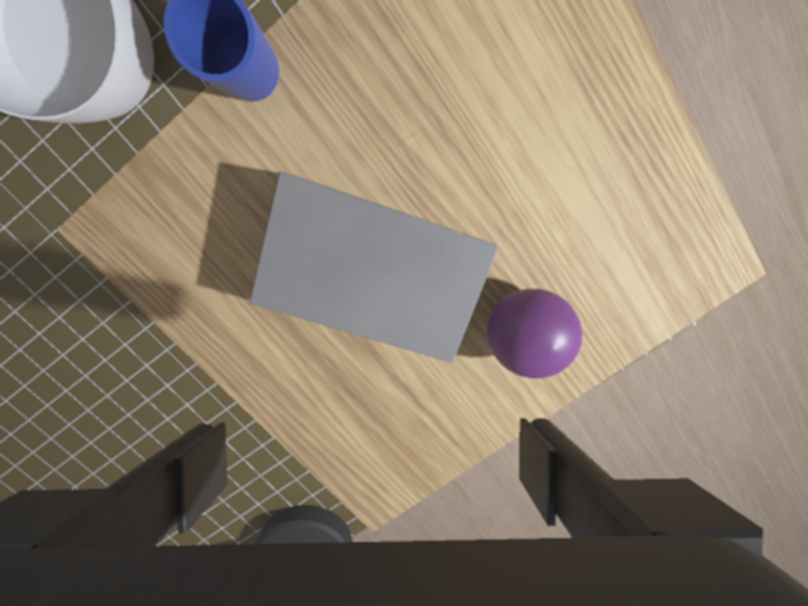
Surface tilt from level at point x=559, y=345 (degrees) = 11
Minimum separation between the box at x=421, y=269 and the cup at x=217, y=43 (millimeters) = 51
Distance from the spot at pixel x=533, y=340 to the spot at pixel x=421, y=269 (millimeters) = 87
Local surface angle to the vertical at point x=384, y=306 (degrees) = 90
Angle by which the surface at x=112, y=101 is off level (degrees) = 82
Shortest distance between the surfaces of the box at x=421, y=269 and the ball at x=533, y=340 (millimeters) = 20
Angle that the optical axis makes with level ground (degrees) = 74
